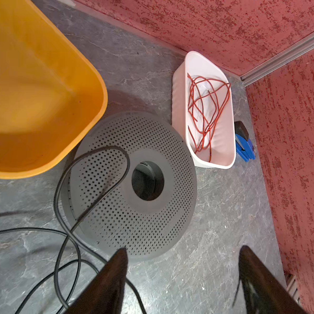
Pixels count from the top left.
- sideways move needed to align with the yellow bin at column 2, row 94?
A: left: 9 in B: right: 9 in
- A
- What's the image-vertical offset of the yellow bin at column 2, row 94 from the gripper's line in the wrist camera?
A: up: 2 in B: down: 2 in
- A
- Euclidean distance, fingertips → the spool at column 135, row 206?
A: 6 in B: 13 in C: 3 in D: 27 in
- A
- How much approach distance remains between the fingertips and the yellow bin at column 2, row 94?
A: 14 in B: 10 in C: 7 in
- C
